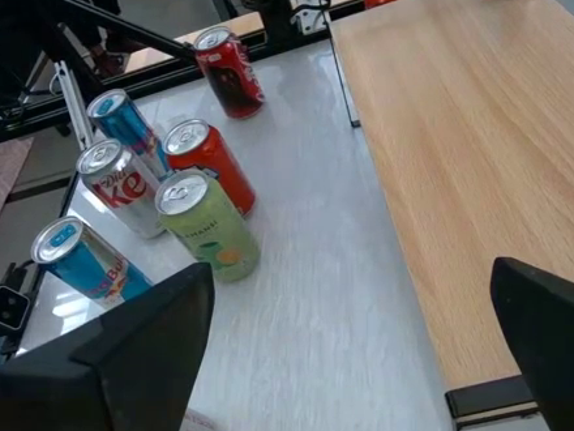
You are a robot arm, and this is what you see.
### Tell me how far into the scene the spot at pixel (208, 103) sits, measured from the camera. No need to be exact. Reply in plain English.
Seen from the camera, the spot at pixel (208, 103) lies at a depth of 0.72 meters.

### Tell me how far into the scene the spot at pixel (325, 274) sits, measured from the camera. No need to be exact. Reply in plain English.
Seen from the camera, the spot at pixel (325, 274) lies at a depth of 0.45 meters.

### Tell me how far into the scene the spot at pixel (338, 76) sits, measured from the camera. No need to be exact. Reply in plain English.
Seen from the camera, the spot at pixel (338, 76) lies at a depth of 0.65 meters.

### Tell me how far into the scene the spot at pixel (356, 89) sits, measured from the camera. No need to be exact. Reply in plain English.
Seen from the camera, the spot at pixel (356, 89) lies at a depth of 0.38 meters.

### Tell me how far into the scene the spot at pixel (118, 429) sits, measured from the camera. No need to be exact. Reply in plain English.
Seen from the camera, the spot at pixel (118, 429) lies at a depth of 0.07 meters.

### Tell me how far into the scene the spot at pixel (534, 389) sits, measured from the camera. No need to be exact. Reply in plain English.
Seen from the camera, the spot at pixel (534, 389) lies at a depth of 0.09 meters.

